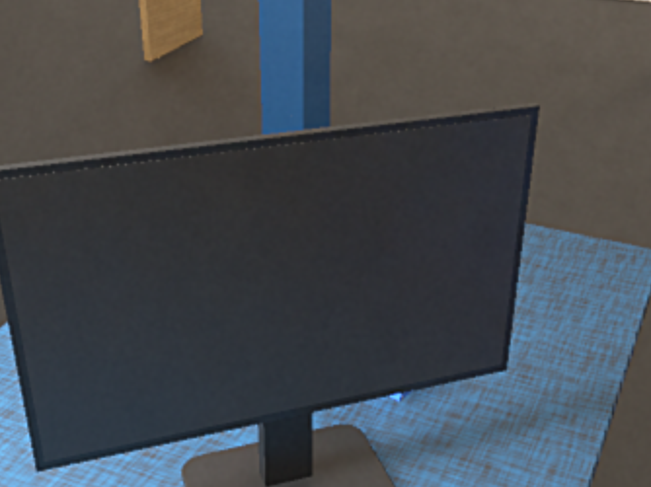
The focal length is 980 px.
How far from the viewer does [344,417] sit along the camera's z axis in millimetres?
1205

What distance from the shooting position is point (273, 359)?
991mm

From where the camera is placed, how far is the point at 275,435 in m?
1.051

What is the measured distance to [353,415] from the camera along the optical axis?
1.208 metres

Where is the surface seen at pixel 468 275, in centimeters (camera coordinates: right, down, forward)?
(15.1, 3.4, 102.5)

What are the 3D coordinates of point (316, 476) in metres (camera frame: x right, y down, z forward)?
(-0.010, 0.263, 1.097)

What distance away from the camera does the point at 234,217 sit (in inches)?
35.50

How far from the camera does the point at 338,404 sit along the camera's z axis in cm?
104.8

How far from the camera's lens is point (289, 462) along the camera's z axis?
1.076m

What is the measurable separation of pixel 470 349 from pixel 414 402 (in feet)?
0.607

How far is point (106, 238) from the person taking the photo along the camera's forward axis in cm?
87.0

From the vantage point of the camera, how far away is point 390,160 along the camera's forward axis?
3.047 ft

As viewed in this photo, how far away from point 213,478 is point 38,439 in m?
0.226

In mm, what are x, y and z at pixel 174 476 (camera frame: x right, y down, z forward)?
(-171, 265, 1112)
